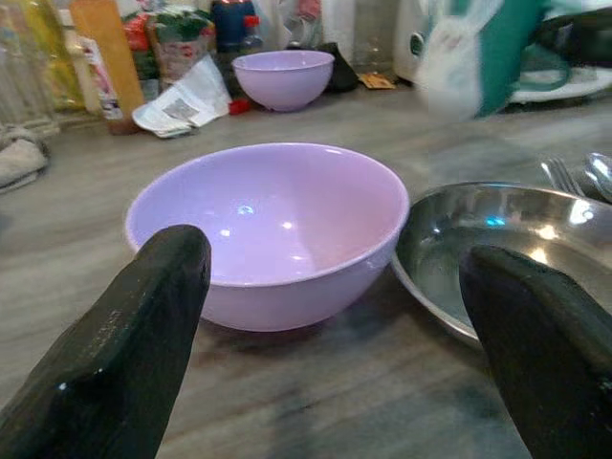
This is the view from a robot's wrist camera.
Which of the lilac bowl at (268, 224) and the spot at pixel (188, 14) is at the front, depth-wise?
the lilac bowl at (268, 224)
